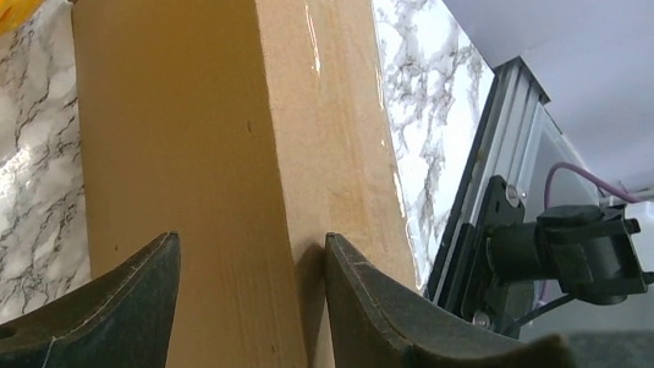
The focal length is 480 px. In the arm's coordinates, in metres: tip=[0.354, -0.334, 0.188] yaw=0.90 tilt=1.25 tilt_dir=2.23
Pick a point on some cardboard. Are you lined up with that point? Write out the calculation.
Cardboard: at (235, 130)
Going straight down, the gripper lands at: (225, 250)
Error right in the picture ≈ -0.002 m
Error up in the picture ≈ 0.039 m
Picture right, in the arm's axes = (cos(yaw), sin(yaw)) = (cos(0.90), sin(0.90)) = (0.622, 0.783)
Picture up, in the arm's axes = (-sin(yaw), cos(yaw)) = (-0.783, 0.622)
Move = error right · picture right + error up · picture up = -0.002 · (0.622, 0.783) + 0.039 · (-0.783, 0.622) = (-0.032, 0.023) m
Target = tip + move = (0.354, -0.334) + (-0.032, 0.023) = (0.322, -0.311) m
Length of the move = √((-0.032)² + 0.023²) = 0.039 m
Lined up (within 0.02 m)? 0.039 ≥ 0.02, so no
